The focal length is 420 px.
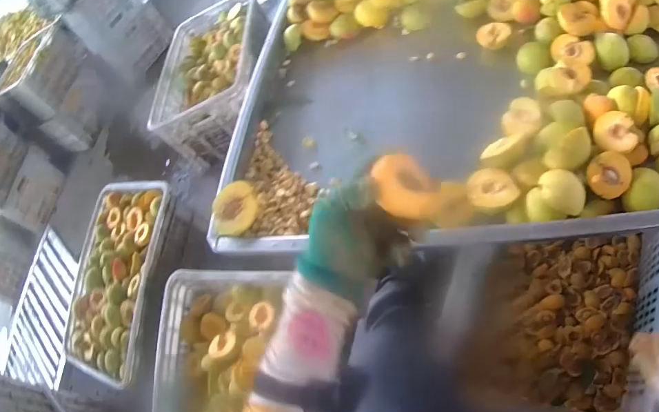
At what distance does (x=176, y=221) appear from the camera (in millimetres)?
1145

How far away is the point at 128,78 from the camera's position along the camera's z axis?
2.04 metres

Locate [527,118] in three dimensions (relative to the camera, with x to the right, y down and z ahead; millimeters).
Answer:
(273, -124, 537)

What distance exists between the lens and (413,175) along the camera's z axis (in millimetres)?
384

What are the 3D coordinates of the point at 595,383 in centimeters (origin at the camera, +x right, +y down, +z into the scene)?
(47.6, 35.5, 63.6)

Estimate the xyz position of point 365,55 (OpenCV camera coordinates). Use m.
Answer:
(0.060, -0.288, 0.784)

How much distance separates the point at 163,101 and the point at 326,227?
3.887 ft

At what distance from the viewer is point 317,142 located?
727mm

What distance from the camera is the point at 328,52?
0.82m

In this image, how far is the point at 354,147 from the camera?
0.68 meters

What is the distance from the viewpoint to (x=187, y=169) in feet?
4.92

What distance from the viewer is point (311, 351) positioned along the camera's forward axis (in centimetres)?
35.9

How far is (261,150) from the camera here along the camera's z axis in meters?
0.75
